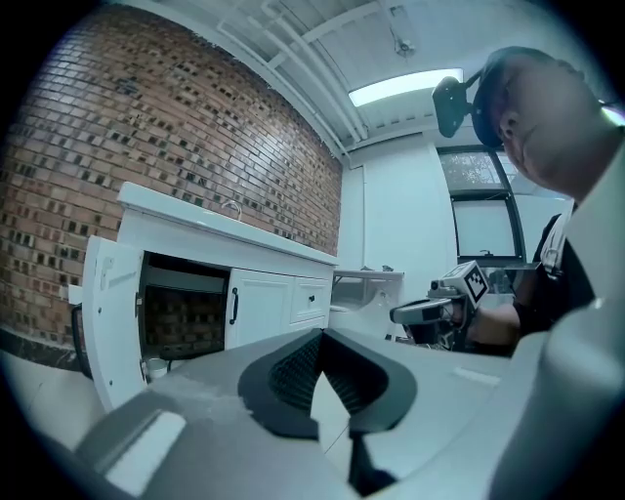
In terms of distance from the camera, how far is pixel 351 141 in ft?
6.677

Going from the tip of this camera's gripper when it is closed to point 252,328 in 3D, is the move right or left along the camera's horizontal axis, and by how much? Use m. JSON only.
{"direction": "left", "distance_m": 0.244}

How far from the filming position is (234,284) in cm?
45.2

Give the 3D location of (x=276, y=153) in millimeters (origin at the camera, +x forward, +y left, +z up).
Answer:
(1147, 337, 870)

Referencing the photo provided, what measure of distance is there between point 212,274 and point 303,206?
1.027m

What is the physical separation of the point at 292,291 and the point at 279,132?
4.672 feet

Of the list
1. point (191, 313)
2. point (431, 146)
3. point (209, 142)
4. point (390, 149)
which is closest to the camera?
point (191, 313)

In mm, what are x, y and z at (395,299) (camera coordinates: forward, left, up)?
(1092, -667, -393)

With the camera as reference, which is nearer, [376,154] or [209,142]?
[209,142]

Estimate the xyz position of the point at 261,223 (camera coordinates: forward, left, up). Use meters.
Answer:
(1.042, 0.396, 0.210)

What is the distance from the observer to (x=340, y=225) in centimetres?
205.1

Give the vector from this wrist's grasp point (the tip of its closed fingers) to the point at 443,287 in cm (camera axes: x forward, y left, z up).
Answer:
(12.0, -24.5, -1.7)

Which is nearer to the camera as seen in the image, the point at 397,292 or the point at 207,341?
the point at 207,341

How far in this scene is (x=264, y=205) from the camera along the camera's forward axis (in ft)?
3.486

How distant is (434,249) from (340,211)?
1.290 metres

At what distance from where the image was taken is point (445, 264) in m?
1.185

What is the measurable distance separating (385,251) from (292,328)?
1.373 metres

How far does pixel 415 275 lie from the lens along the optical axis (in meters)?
1.355

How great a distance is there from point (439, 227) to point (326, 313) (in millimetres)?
1453

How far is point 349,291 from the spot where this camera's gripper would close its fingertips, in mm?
1736

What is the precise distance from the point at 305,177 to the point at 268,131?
57.5 centimetres

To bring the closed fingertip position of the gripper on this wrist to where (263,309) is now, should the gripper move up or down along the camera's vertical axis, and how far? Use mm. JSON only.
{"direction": "down", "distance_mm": 172}

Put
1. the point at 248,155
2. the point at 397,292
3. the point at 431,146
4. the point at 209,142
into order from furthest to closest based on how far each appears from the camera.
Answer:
1. the point at 431,146
2. the point at 397,292
3. the point at 248,155
4. the point at 209,142

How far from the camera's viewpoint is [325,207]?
175.7 centimetres

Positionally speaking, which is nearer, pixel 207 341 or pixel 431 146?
pixel 207 341

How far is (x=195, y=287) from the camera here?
2.073 feet

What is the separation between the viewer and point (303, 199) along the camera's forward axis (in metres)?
1.423
